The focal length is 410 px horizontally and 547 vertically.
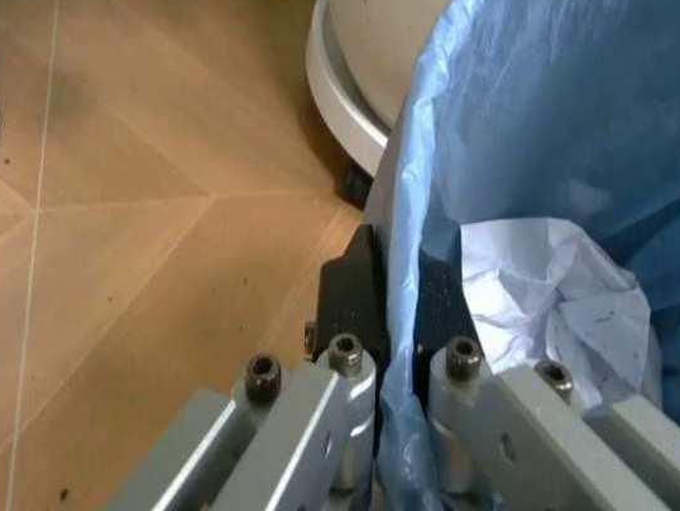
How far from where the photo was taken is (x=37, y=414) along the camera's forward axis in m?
0.393

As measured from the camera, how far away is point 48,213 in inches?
18.69

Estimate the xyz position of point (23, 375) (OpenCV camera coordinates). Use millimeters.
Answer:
(-311, 88, 403)

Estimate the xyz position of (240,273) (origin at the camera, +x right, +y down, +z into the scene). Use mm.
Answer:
(-122, 17, 509)

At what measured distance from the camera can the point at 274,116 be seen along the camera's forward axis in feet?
2.070

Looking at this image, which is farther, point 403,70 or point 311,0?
point 311,0

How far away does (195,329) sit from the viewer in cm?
46.6

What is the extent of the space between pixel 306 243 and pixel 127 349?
233 mm

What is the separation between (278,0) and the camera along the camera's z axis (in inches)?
29.74

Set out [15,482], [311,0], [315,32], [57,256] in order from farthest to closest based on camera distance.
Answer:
[311,0] → [315,32] → [57,256] → [15,482]

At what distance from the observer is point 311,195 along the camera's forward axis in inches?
23.15

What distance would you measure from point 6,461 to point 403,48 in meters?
0.486

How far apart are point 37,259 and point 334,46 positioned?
411 mm

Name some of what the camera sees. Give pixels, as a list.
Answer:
- light-blue bag (540, 96)

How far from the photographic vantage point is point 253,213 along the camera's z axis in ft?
1.804

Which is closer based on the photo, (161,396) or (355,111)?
(161,396)

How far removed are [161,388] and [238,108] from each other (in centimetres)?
33.4

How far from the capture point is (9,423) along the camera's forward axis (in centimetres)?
38.4
